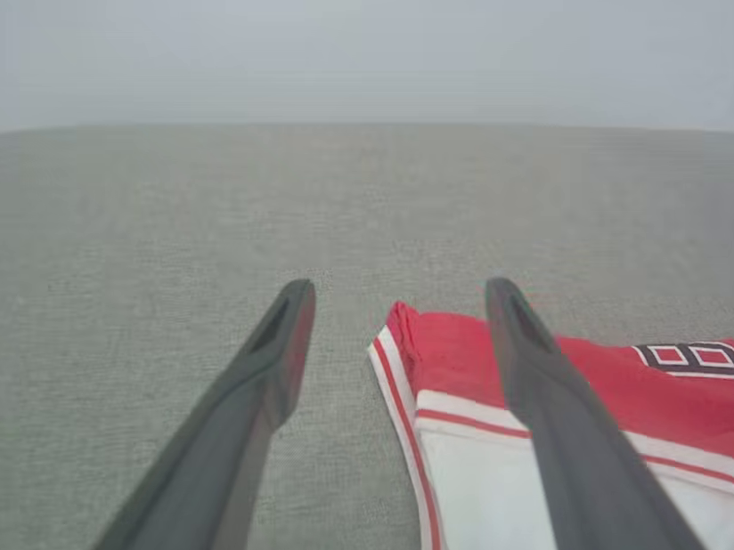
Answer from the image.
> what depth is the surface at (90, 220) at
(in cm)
Its depth is about 32.0 cm.
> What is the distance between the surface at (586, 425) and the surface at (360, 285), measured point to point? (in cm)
I'd say 21.8 cm.
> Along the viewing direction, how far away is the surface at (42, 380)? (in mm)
231 mm.
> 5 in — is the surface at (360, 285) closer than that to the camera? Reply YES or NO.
NO
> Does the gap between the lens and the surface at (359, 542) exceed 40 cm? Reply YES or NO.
NO
